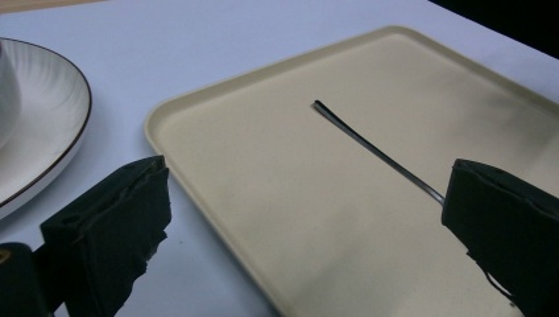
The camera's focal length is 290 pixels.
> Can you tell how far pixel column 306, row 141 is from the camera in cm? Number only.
23.3
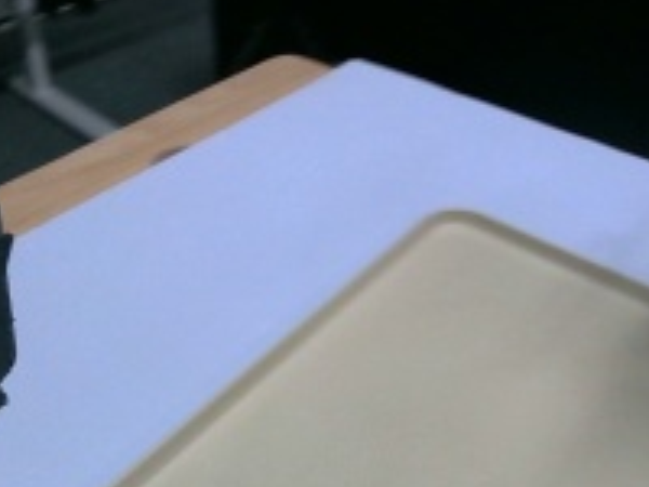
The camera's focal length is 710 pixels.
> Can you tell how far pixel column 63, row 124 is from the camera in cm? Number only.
180.6
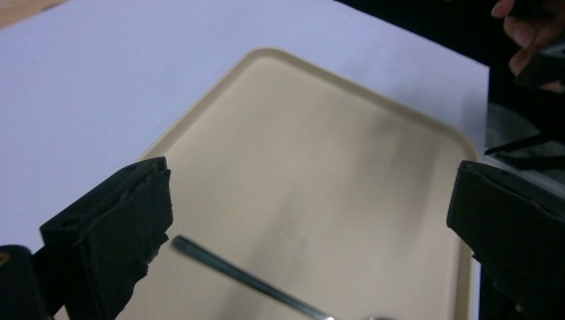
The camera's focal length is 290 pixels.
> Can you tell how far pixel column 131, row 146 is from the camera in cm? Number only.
24.3
